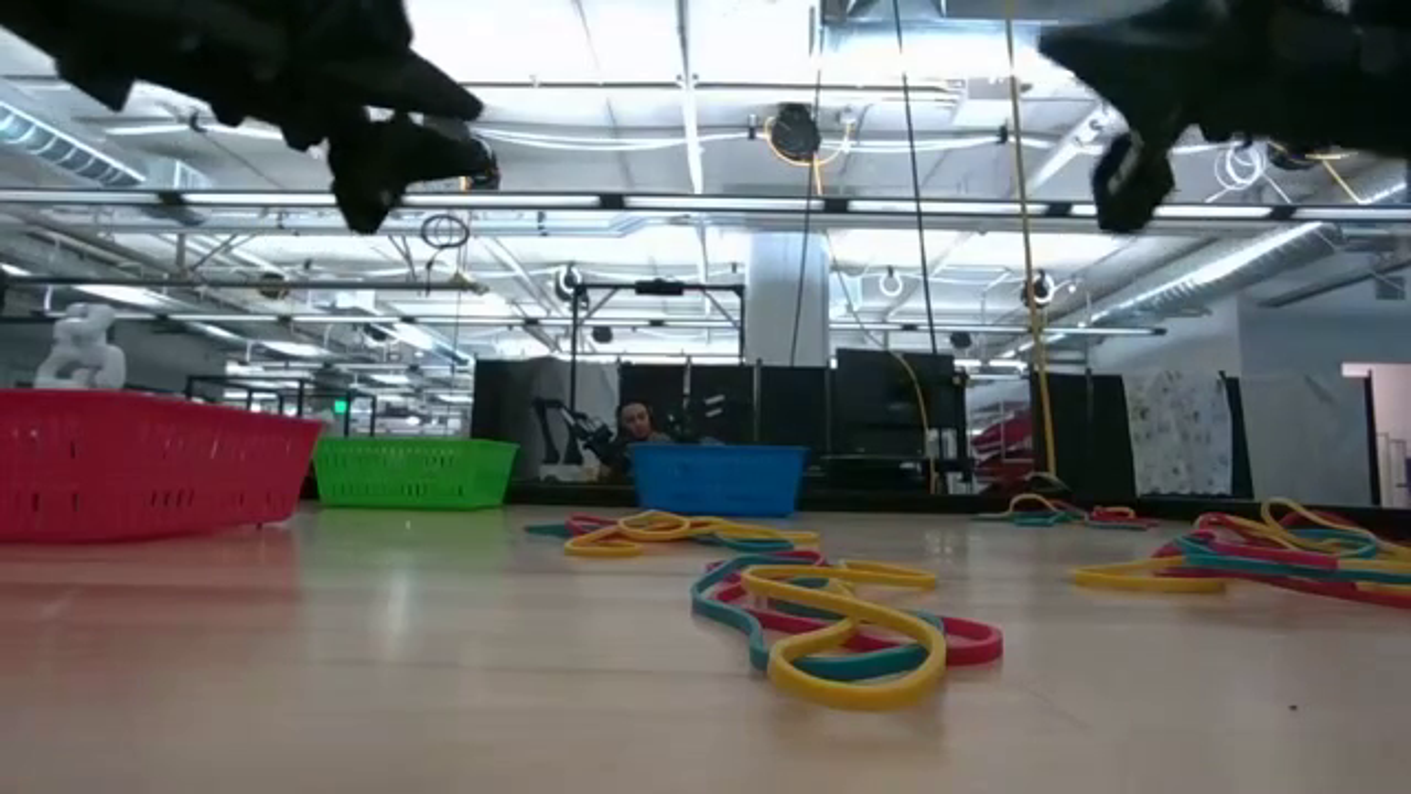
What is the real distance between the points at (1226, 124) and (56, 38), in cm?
61.4
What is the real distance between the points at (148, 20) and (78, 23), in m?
0.04
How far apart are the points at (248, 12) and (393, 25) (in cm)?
12.0
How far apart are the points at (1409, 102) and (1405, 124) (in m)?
0.01
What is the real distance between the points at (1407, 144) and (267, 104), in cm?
57.3
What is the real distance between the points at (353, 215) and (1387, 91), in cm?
54.1
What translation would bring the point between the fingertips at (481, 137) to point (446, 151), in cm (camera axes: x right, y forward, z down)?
-2.5, 1.8, 0.1
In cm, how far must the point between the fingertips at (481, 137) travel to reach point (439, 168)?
3.2
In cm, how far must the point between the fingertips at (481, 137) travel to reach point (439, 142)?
3.8
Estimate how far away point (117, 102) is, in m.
0.40
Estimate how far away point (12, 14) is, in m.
0.36
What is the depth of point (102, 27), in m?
0.36
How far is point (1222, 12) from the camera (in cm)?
32.7
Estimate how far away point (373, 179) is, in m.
0.40
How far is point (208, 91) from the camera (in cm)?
37.4
